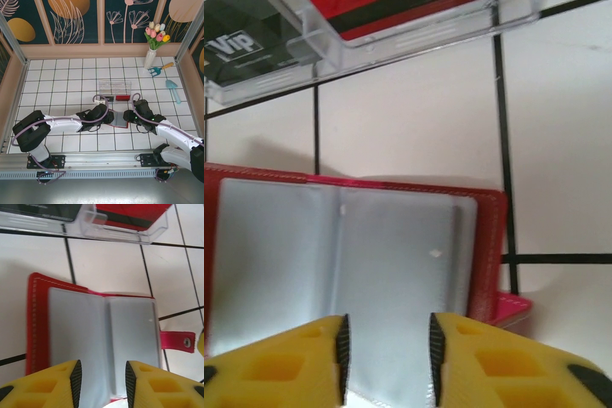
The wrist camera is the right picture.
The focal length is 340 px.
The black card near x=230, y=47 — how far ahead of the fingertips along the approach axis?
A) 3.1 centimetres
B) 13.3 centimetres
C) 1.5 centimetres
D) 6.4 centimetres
B
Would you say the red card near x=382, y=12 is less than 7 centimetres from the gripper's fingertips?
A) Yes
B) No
B
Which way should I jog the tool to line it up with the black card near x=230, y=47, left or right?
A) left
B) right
A
